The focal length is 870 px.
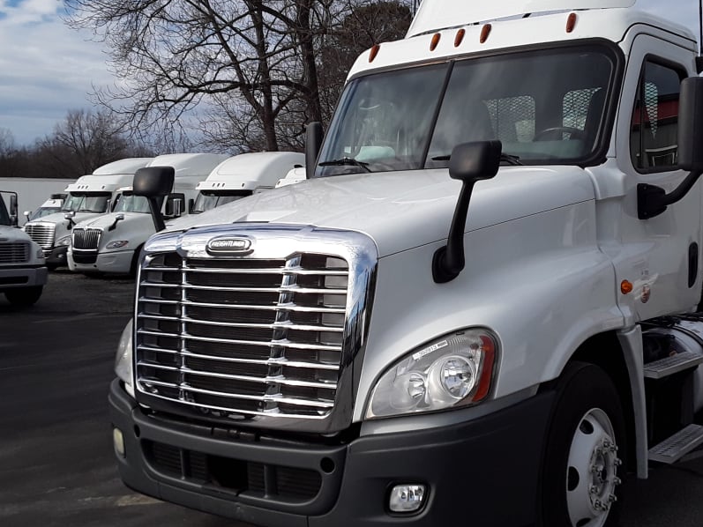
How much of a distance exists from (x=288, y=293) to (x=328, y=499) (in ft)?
2.60

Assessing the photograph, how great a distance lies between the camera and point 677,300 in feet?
16.9

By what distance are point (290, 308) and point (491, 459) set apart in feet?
3.15

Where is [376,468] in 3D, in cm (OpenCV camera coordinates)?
(9, 75, 320)

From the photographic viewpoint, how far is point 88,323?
14.0 metres

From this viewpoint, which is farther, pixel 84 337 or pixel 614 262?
pixel 84 337

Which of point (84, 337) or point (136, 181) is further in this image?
point (84, 337)

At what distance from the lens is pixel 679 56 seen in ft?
16.9

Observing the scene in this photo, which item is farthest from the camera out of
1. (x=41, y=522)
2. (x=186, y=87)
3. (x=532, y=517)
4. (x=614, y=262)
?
(x=186, y=87)

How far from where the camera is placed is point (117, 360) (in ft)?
14.3

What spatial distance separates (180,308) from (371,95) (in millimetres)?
2094

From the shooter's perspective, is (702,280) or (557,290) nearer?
(557,290)

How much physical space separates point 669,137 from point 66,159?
3155 inches

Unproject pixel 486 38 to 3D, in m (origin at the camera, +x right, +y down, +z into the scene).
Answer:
(0.76, -1.28, 4.88)

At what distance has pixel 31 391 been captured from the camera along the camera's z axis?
28.1ft

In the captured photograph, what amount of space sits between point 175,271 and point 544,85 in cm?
217

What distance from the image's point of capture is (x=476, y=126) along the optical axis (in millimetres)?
4611

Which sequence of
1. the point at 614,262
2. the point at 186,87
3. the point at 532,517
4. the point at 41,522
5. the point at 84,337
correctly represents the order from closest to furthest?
the point at 532,517
the point at 614,262
the point at 41,522
the point at 84,337
the point at 186,87

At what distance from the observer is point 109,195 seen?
2541 cm

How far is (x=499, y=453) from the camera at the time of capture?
3.25 metres

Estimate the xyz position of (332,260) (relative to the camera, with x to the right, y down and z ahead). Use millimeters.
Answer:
(-70, -12, 3360)

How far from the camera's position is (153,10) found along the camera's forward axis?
2413 centimetres

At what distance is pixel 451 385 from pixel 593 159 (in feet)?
5.65
